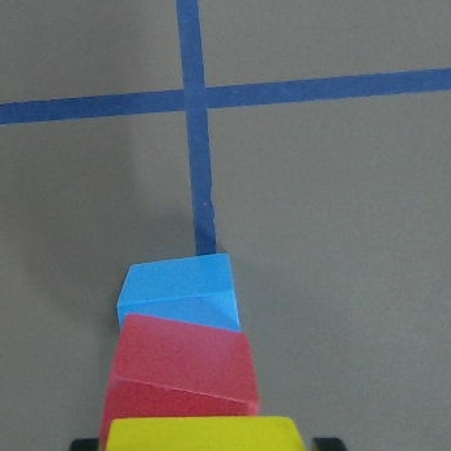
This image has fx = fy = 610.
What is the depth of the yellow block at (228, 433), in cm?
15.7
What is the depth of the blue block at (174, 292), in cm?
25.7
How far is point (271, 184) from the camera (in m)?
0.285
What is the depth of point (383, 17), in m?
0.273
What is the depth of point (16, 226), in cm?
29.3
